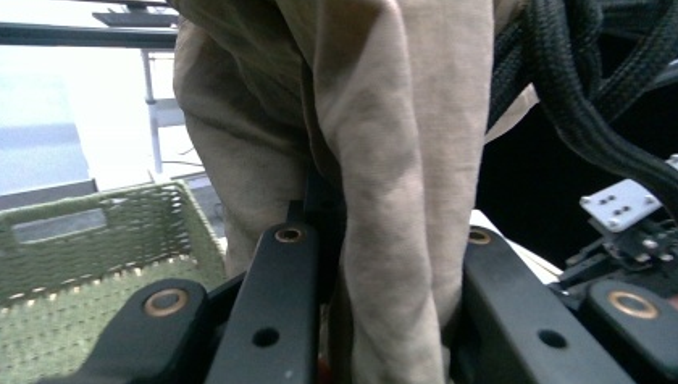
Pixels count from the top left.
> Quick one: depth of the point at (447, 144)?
Approx. 6.2 cm.
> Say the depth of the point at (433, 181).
Approx. 6.3 cm.
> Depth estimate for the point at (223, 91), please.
Approx. 10.5 cm.
